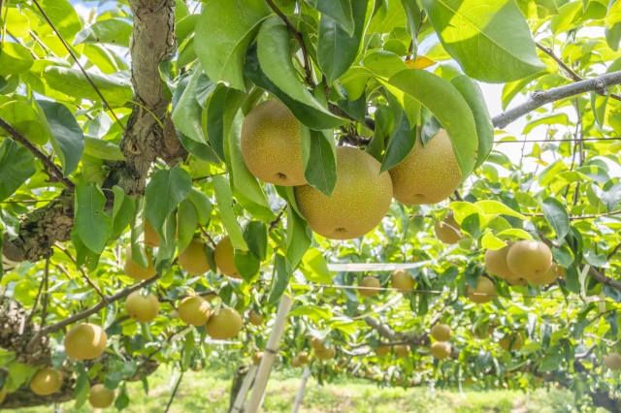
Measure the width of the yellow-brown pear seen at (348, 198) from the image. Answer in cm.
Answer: 8.9 centimeters.
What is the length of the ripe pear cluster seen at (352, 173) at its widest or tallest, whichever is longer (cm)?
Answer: 20.2 centimeters.
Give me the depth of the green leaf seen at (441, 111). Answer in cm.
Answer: 60.5 centimeters.
